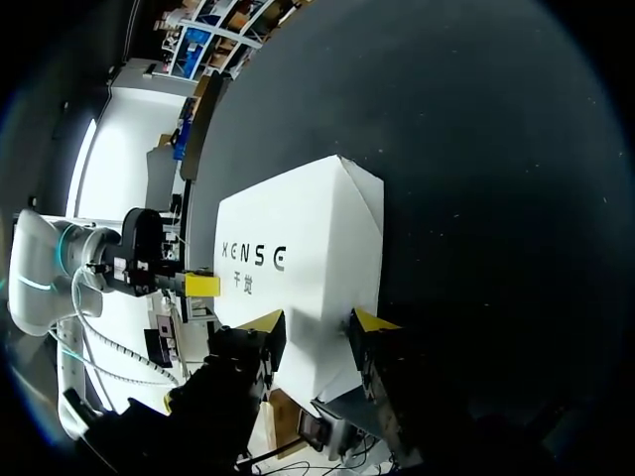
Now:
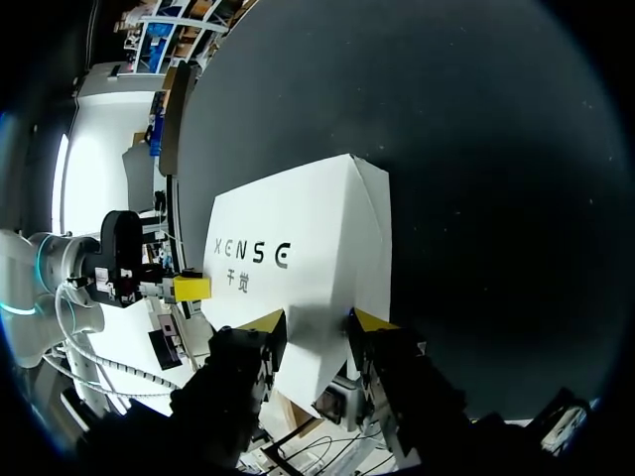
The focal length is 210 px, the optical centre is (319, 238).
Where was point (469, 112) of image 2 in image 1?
[469, 114]
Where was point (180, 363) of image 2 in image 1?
[170, 365]
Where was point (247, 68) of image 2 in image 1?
[270, 81]
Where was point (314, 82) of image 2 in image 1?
[325, 93]
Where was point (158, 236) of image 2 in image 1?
[168, 237]
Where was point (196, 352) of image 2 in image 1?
[189, 358]
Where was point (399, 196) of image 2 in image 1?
[393, 201]
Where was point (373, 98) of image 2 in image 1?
[377, 106]
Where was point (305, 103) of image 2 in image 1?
[315, 113]
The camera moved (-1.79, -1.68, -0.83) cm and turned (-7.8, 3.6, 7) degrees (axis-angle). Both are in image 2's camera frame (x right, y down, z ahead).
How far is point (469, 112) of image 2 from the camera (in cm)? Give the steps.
Same point in image 1: (469, 114)
Lens distortion: too large to triangulate
Depth ≈ 8.4 cm
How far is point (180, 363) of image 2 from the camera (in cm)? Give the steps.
Same point in image 1: (170, 365)
Lens distortion: too large to triangulate
Depth ≈ 219.1 cm
